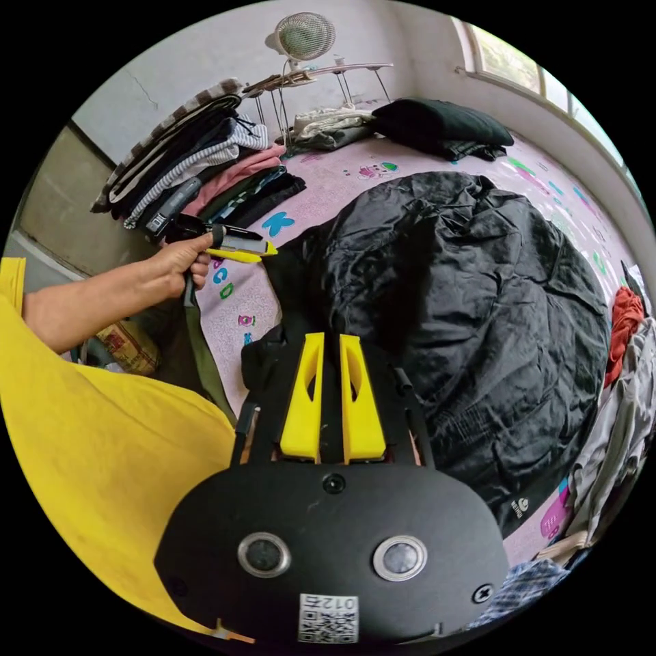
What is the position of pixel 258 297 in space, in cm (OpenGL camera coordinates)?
(-15.0, 7.5, -38.3)

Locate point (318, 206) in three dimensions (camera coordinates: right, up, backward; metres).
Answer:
(-0.029, 0.331, -0.440)

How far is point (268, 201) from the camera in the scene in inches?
17.81

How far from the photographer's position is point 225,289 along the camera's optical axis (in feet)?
1.363

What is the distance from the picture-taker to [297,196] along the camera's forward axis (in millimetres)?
476

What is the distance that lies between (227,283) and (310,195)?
1.101 ft

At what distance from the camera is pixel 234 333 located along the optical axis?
370 mm

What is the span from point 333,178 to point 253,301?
0.444 m

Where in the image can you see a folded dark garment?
[437,122]

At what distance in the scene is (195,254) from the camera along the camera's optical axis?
195 millimetres

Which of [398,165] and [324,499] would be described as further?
[398,165]

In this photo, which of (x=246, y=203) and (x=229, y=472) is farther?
(x=246, y=203)

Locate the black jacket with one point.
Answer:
(465, 301)

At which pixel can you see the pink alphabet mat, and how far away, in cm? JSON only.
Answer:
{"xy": [328, 184], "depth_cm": 46.6}

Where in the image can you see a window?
[520,65]

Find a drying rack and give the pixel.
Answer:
(328,71)

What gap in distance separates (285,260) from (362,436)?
380 millimetres

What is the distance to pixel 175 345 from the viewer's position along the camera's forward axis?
1.374 metres

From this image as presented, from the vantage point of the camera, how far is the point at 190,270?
21.1 centimetres

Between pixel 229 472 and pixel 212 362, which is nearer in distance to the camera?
pixel 229 472

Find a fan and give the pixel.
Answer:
(304,34)

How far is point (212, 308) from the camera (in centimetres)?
40.6

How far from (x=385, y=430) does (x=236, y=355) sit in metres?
0.354
